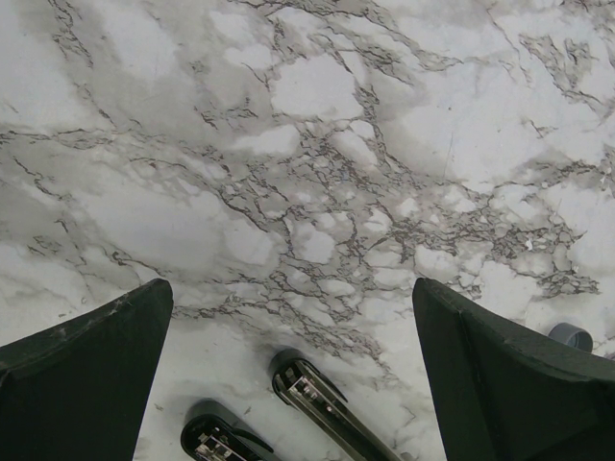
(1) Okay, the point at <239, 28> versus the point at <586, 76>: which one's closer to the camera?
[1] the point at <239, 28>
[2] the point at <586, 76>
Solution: 1
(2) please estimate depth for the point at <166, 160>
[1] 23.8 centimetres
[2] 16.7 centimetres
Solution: 1
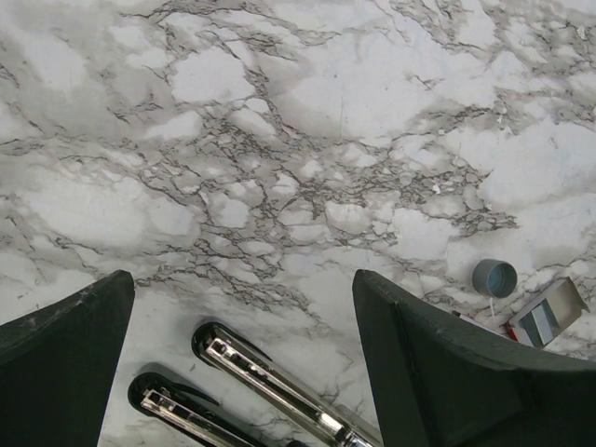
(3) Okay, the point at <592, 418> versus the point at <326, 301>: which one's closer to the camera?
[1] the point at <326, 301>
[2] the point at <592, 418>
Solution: 2
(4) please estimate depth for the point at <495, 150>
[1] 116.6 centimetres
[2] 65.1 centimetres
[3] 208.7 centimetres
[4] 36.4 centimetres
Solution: 4
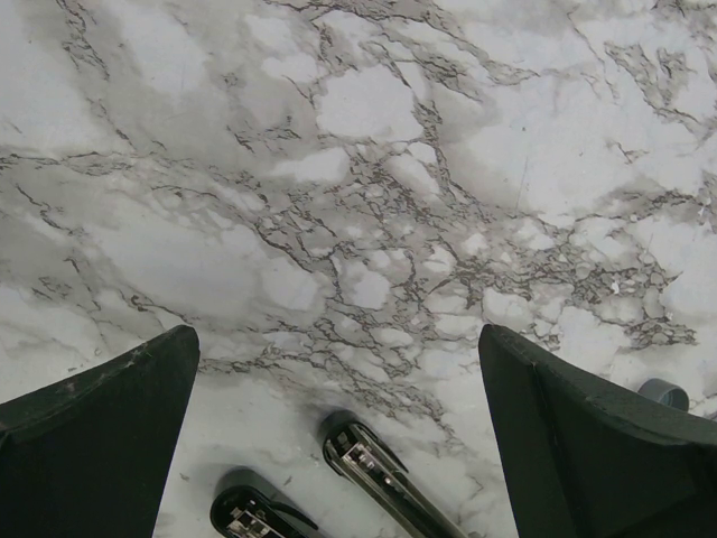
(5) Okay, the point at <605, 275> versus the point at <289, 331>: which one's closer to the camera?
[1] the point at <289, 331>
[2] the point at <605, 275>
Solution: 1
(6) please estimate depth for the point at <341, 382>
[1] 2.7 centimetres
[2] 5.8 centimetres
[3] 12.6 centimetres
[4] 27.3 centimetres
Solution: 4
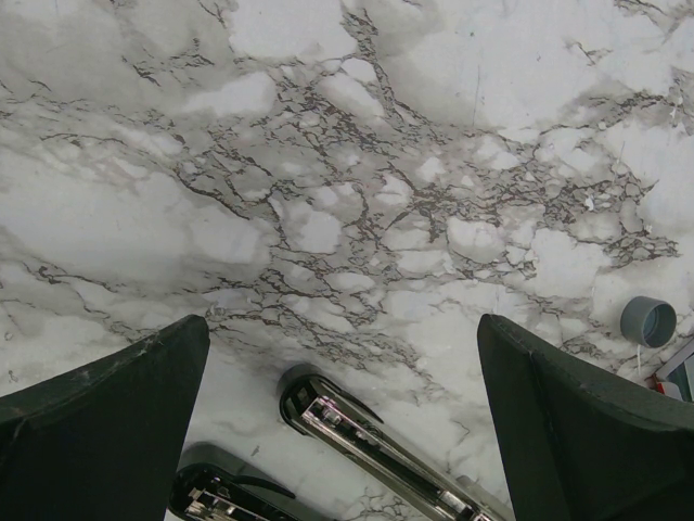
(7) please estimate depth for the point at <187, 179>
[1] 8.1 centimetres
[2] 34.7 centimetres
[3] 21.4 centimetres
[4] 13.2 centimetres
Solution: 3
